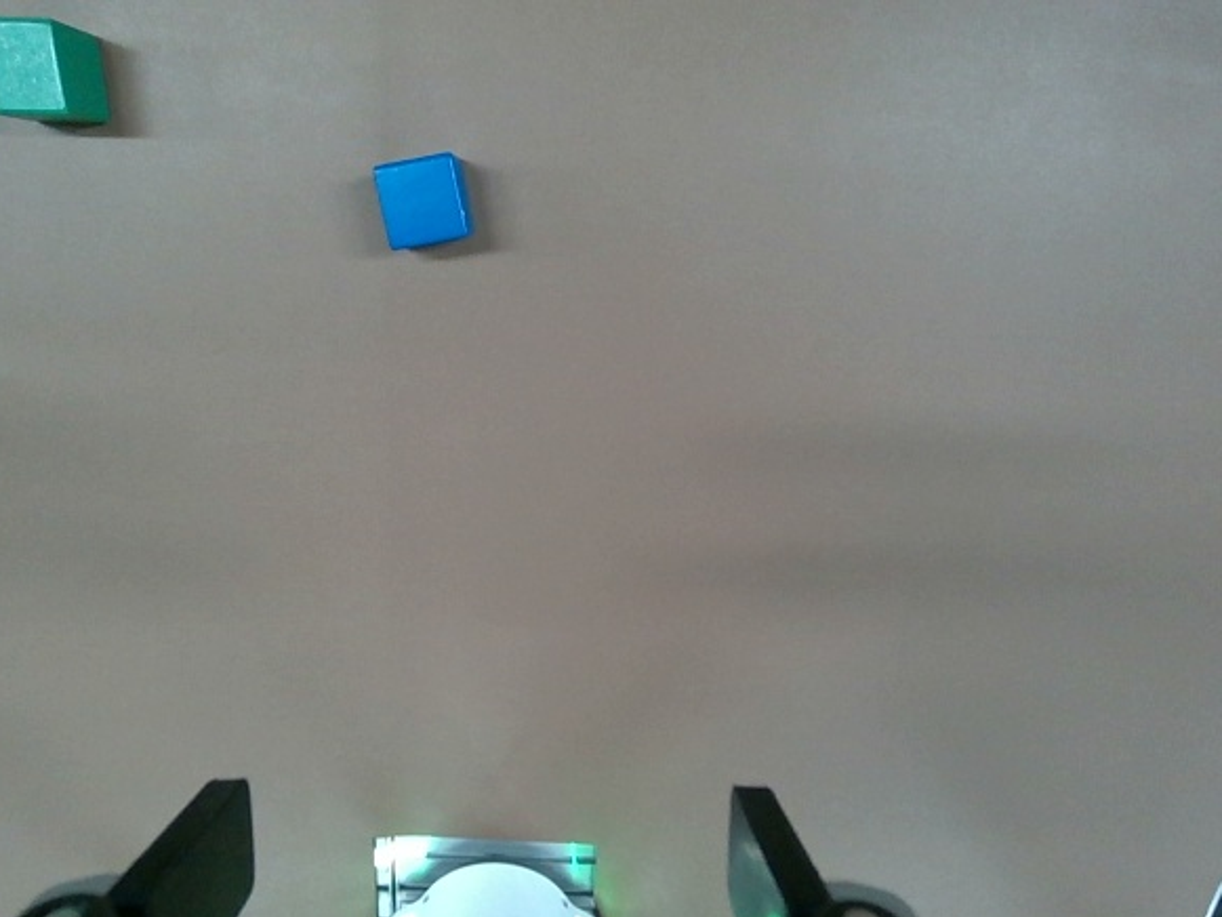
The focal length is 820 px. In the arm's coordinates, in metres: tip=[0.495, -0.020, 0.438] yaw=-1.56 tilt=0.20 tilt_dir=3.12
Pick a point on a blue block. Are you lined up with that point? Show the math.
Blue block: pixel (425, 200)
Where the gripper would land: (537, 398)
Offset right in the picture ≈ -0.066 m
Offset up in the picture ≈ 0.131 m
Picture right, in the arm's axes = (cos(yaw), sin(yaw)) = (cos(-1.56), sin(-1.56)) = (0.011, -1.000)
Picture up, in the arm's axes = (-sin(yaw), cos(yaw)) = (1.000, 0.011)
Move = offset right × picture right + offset up × picture up = -0.066 × (0.011, -1.000) + 0.131 × (1.000, 0.011) = (0.130, 0.067) m
New position = tip + move = (0.495, -0.020) + (0.130, 0.067) = (0.625, 0.047) m
Length of the move = √(0.130² + 0.067²) = 0.146 m
Lined up (within 0.02 m)? 0.146 ≥ 0.02, so no
